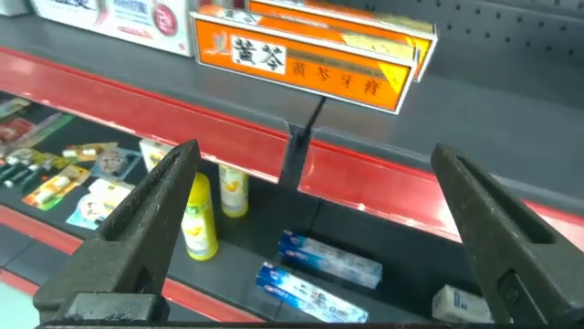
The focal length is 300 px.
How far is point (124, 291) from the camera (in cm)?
7.0
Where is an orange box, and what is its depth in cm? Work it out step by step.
Pixel: (317, 59)
Endpoints: (193, 27), (410, 81)
Apparent size = √((410 - 193)² + (81 - 27)²) = 224 px
Physical size ≈ 19.1 cm
Depth = focal length × physical size / apparent size = 300 × 19.1 / 224 = 25.6 cm
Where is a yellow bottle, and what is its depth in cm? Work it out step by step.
Pixel: (235, 211)
Endpoints: (220, 191), (247, 191)
Apparent size = 247 - 220 = 27 px
Physical size ≈ 5.4 cm
Depth = focal length × physical size / apparent size = 300 × 5.4 / 27 = 60.0 cm
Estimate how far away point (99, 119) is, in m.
0.272
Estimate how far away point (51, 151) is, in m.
0.737
